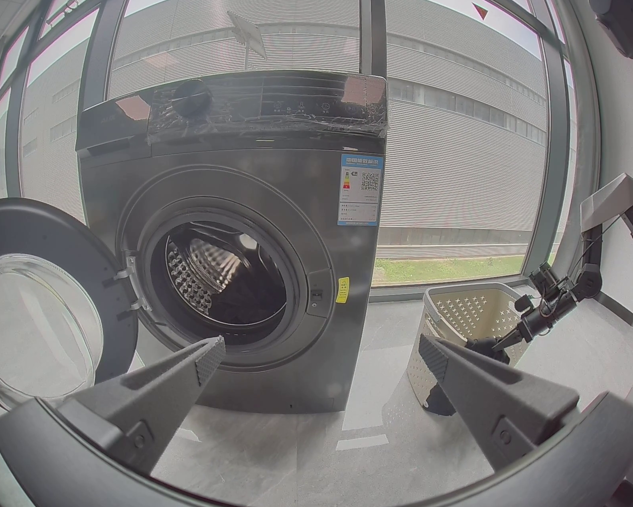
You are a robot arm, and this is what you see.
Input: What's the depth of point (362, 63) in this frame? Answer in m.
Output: Depth: 0.659 m.
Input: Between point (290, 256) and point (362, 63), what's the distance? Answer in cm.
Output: roughly 89.9 cm
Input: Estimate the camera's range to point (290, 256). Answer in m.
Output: Depth: 0.354 m.
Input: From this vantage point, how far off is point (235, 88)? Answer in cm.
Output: About 23.4 cm from the camera.
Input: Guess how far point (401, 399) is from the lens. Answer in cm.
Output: About 60.5 cm from the camera.
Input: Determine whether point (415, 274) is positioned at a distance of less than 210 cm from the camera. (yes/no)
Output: Yes.
